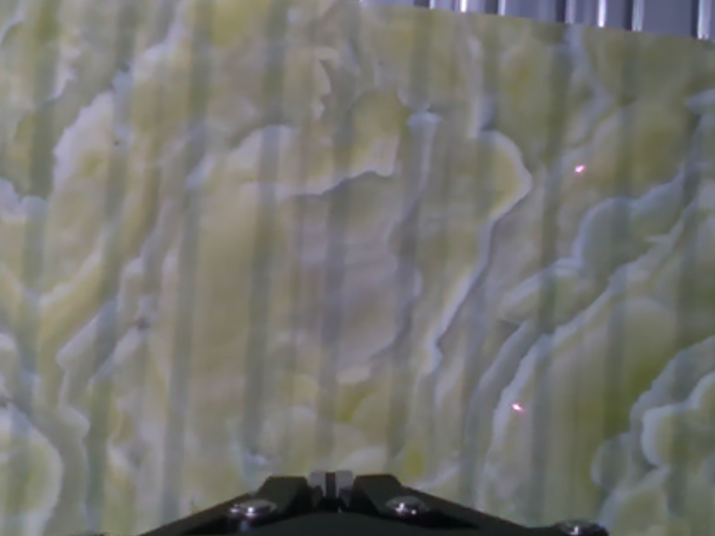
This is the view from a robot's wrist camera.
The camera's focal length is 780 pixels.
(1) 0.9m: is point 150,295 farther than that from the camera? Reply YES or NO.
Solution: NO.
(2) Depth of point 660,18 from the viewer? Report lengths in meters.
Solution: Roughly 0.455m.
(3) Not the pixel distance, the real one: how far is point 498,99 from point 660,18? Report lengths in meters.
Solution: Roughly 0.108m.
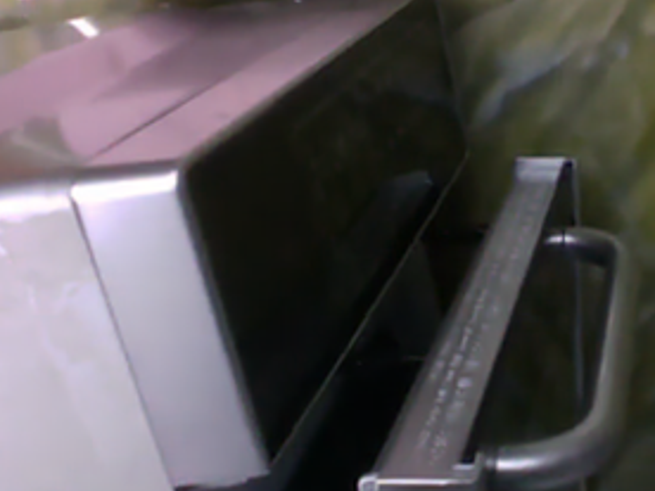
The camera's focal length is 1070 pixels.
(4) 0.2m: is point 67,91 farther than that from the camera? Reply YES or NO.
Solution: YES.
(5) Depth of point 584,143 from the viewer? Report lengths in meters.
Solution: Roughly 0.474m.
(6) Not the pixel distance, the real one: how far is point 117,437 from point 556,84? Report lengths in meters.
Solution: Roughly 0.280m.
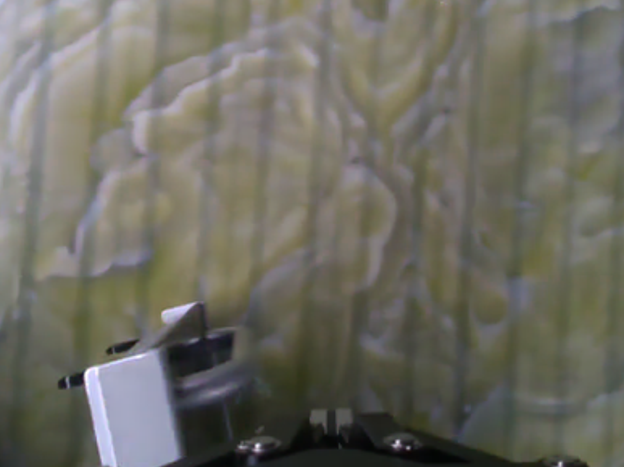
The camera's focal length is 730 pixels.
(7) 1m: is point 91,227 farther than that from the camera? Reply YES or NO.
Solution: NO.
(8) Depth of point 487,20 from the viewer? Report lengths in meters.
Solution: Roughly 0.556m.
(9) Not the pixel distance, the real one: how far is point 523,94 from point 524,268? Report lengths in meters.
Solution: Roughly 0.135m.
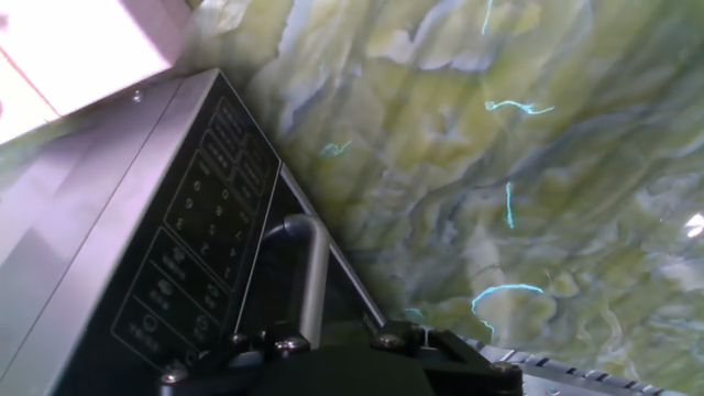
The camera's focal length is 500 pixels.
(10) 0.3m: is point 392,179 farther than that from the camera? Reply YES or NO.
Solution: YES.
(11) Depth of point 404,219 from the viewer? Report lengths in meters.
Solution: Roughly 0.420m.
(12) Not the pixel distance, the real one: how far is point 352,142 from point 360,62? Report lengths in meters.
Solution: Roughly 0.065m.
